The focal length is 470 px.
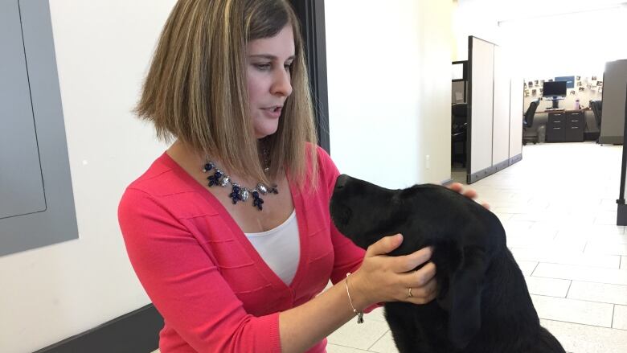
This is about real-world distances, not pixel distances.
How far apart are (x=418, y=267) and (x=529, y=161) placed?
8.41 meters

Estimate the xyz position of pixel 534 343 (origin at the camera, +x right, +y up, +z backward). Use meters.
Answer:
(0.43, -0.32, -0.90)

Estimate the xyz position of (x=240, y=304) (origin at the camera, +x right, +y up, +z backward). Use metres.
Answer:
(-0.14, -0.25, -0.91)

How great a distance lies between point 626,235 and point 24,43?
3.99m

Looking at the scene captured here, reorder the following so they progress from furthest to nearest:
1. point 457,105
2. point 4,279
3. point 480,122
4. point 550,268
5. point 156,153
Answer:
point 457,105 > point 480,122 > point 550,268 > point 156,153 > point 4,279

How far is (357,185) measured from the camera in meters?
1.03

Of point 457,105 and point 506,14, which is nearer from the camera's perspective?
point 457,105

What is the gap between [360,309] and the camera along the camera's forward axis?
0.86 metres

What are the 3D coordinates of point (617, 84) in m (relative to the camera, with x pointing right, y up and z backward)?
(5.48, 1.66, -8.42)

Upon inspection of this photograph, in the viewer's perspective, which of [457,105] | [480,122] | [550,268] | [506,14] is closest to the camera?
[550,268]

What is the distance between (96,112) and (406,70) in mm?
3144

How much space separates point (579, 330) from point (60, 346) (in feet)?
7.16

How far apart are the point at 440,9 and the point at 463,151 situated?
3068mm

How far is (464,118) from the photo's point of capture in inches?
291

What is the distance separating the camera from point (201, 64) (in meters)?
0.91

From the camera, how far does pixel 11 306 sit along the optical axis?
1.61 m

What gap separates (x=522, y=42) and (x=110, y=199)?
12551 mm

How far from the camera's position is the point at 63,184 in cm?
174

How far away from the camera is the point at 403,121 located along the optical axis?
14.2 ft

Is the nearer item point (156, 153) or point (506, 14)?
point (156, 153)

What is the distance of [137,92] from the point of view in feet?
6.49

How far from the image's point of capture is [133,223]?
0.87 m

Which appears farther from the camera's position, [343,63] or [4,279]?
[343,63]
